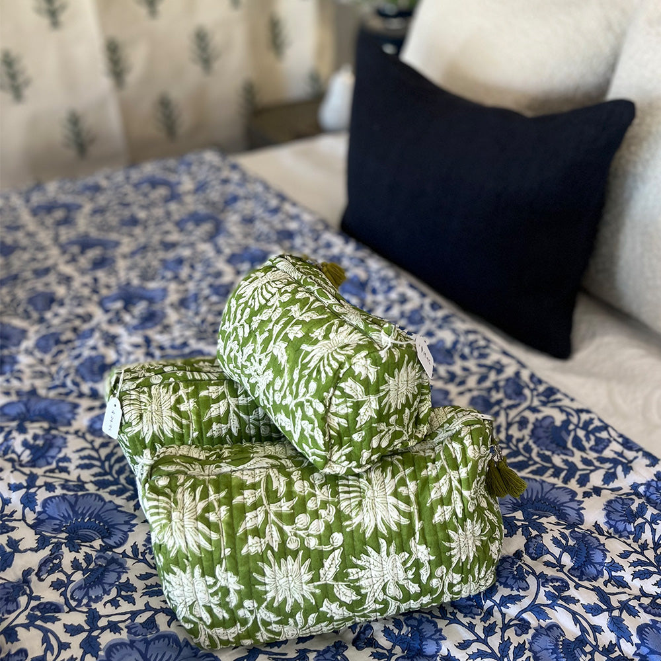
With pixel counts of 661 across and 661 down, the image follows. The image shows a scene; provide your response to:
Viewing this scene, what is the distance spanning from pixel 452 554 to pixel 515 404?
13.3 inches

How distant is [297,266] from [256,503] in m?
0.26

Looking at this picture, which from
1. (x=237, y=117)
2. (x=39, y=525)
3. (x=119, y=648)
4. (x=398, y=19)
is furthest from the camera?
(x=237, y=117)

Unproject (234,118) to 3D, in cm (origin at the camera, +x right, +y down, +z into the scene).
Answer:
(-33, -73, 232)

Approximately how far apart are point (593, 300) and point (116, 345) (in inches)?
30.9

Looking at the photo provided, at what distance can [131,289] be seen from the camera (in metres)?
1.20

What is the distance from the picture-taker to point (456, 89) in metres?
1.28

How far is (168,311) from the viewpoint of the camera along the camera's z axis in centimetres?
113

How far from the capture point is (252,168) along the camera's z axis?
5.46ft

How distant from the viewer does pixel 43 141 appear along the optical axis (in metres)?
1.99

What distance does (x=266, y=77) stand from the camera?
7.59 ft

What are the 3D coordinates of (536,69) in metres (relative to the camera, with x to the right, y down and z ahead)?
(0.34, -0.44, 1.13)

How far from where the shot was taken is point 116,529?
0.74 m

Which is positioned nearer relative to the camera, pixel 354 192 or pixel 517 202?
pixel 517 202

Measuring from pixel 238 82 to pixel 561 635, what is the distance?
202 centimetres

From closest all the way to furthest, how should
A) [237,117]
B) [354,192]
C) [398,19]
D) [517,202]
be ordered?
[517,202] < [354,192] < [398,19] < [237,117]

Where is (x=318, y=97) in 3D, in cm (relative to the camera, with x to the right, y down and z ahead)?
(-4, -82, 239)

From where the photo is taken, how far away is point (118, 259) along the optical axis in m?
1.29

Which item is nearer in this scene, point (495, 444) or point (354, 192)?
point (495, 444)

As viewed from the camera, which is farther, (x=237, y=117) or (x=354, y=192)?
(x=237, y=117)

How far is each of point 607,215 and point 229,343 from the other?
2.09 ft

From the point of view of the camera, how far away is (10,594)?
667mm

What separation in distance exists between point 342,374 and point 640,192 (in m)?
0.62
